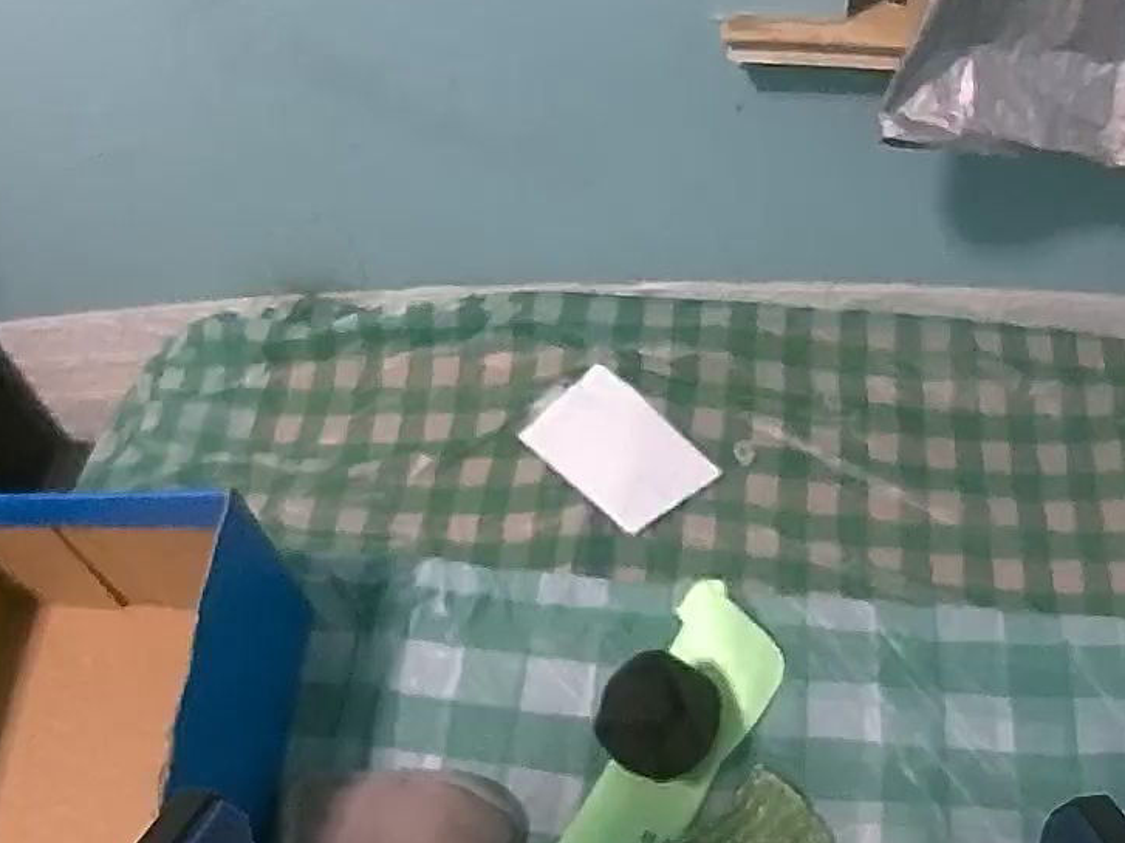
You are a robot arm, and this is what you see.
**Question:** Where in the image do you see the green checked tablecloth, and how far from the camera (in meters)? Write "skip" for anything that's not in the picture.
**Answer:** (1071, 743), 0.419 m

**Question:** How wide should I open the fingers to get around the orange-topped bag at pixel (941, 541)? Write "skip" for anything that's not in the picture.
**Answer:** skip

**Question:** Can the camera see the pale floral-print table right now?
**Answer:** No.

